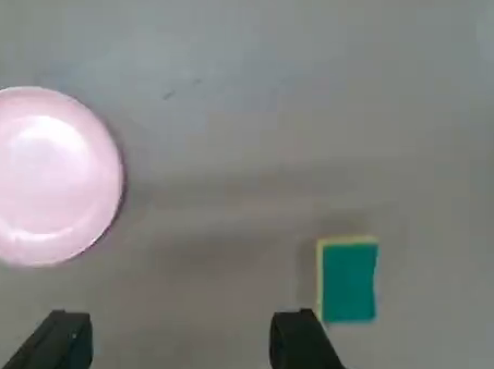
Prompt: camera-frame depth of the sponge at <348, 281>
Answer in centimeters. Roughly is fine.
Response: 50

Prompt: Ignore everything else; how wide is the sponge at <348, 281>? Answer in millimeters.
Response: 70

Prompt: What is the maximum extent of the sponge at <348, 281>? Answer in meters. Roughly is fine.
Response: 0.10

